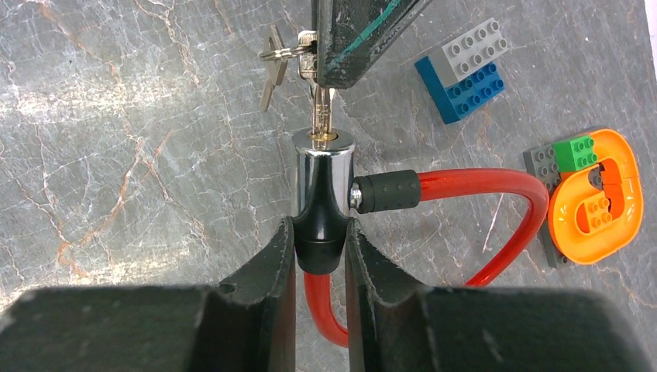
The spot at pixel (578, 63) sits 38.1 cm from the camera.
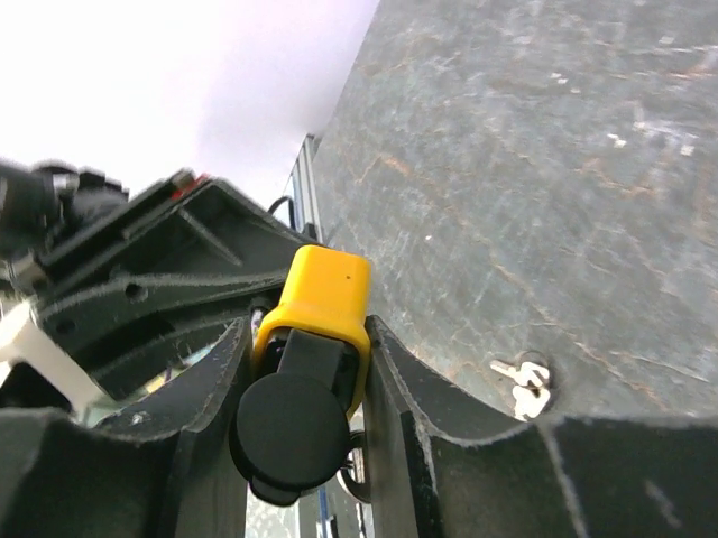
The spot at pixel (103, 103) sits 68.4 cm from the camera.
